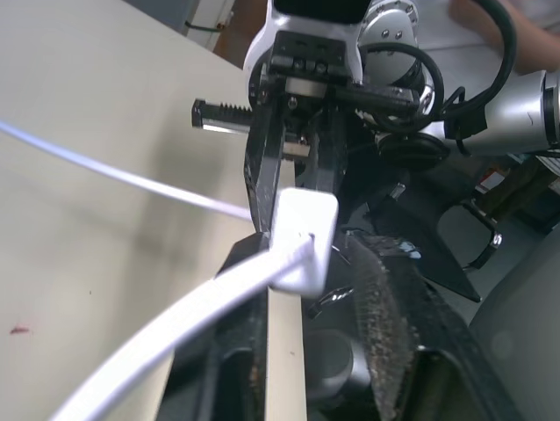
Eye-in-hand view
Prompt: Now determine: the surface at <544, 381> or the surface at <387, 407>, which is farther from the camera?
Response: surface at <544, 381>

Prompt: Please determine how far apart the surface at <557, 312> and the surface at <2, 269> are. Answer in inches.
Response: 13.8

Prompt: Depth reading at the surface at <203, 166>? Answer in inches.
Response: 12.9

